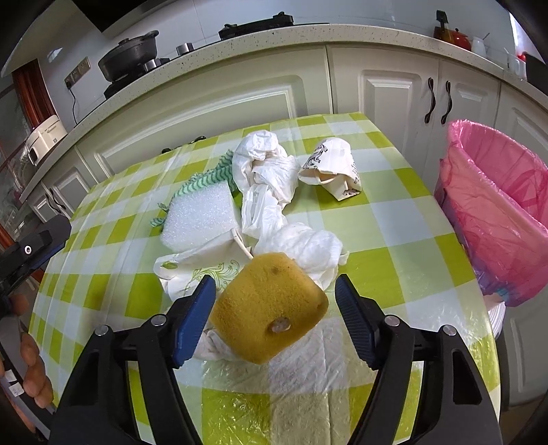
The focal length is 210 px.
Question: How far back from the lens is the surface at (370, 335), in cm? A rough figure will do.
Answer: 7

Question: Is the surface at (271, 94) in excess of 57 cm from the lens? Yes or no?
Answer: no

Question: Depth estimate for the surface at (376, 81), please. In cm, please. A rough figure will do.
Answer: 35

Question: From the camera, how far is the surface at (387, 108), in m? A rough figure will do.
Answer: 0.39

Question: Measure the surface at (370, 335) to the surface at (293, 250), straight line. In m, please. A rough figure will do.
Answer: 0.08

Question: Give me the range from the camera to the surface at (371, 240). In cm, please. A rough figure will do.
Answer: 19

